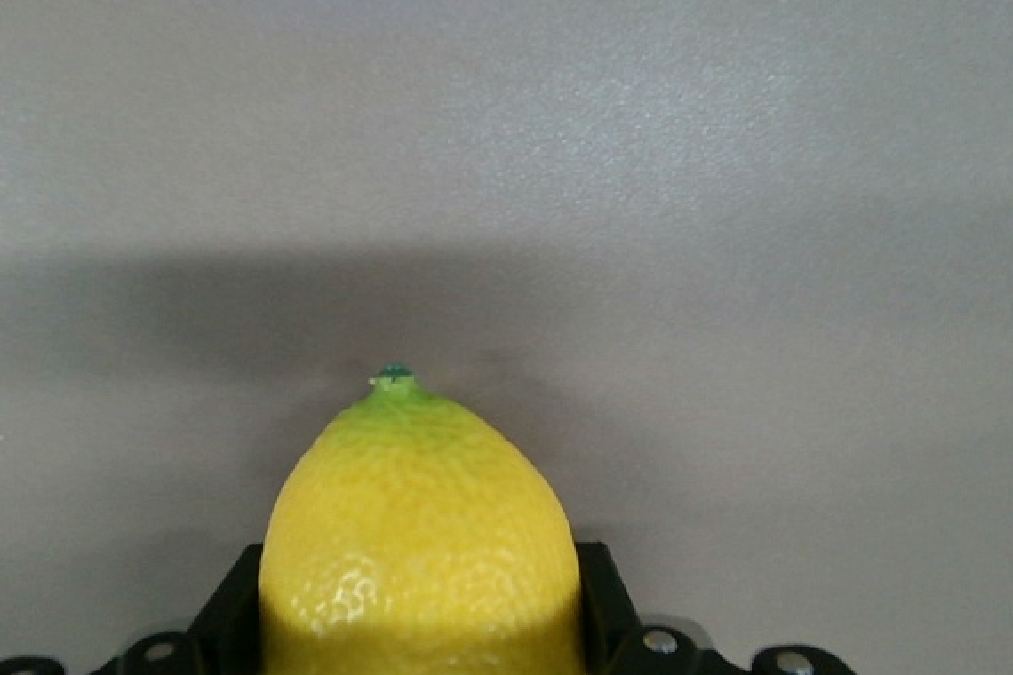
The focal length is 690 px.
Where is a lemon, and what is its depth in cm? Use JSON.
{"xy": [420, 572], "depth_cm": 11.0}
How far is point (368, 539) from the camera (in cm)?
11.4
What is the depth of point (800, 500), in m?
0.16
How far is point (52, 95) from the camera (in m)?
0.14
